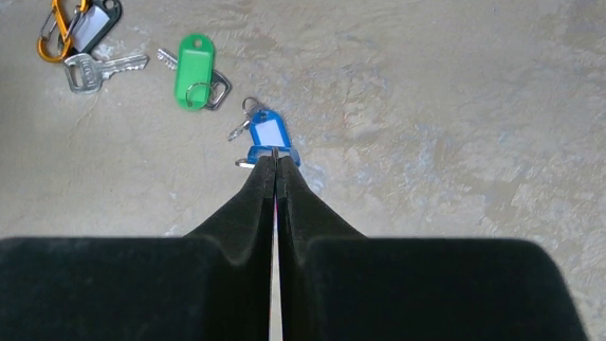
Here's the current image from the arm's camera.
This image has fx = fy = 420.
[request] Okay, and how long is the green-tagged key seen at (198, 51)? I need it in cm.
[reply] 4.9 cm
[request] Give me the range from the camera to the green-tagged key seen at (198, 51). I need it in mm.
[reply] 265 mm
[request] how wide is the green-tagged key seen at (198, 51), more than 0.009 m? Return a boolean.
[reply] true
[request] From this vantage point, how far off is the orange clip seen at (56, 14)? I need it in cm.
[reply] 26.0 cm
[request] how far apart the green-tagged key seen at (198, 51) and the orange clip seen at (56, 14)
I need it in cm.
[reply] 9.2 cm
